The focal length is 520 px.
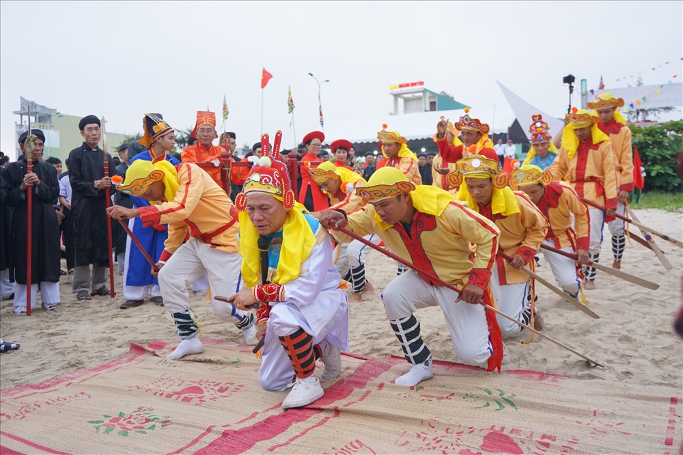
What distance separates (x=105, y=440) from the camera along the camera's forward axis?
286cm

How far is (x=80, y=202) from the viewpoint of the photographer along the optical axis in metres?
6.67

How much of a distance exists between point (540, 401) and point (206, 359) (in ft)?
8.32

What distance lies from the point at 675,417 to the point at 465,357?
120 cm

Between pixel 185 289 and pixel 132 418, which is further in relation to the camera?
pixel 185 289

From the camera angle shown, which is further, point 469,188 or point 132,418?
point 469,188

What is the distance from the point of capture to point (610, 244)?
28.3ft

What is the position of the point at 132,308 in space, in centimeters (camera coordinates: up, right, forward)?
(-97, -249, 623)

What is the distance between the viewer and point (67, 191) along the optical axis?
8.38 meters

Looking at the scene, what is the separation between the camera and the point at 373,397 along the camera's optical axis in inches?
127

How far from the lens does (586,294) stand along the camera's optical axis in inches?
221

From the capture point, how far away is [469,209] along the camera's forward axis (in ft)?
11.1

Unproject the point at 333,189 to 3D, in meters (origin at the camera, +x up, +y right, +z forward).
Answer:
(0.44, -0.09, 6.10)

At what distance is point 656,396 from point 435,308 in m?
2.59

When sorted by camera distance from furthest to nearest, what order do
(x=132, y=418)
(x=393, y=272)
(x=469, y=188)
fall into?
(x=393, y=272) → (x=469, y=188) → (x=132, y=418)

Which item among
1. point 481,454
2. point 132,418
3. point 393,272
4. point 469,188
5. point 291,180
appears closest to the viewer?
point 481,454

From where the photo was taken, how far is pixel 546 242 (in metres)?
5.20

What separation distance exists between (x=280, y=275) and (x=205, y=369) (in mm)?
1329

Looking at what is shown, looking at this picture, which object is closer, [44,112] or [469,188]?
[469,188]

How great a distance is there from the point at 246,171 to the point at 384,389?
3710 millimetres

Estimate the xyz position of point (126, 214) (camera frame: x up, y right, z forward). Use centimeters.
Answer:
(10, -164, 397)

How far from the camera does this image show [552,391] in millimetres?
3168

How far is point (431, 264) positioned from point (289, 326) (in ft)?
3.54
